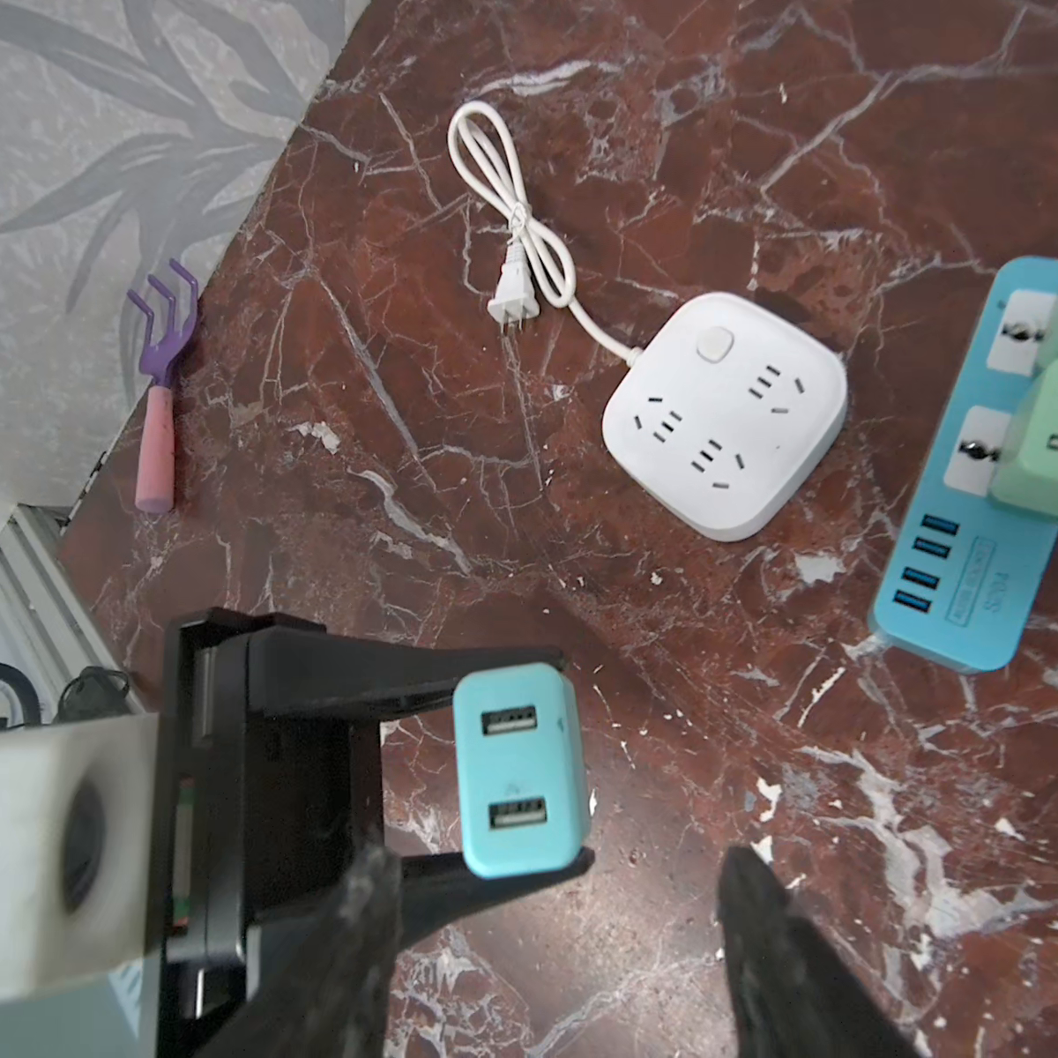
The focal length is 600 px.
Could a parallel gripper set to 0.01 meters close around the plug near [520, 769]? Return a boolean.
False

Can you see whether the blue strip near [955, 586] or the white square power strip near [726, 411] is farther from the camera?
white square power strip

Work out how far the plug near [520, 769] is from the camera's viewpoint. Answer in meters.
0.131

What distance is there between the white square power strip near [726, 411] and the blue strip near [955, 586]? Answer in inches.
4.7

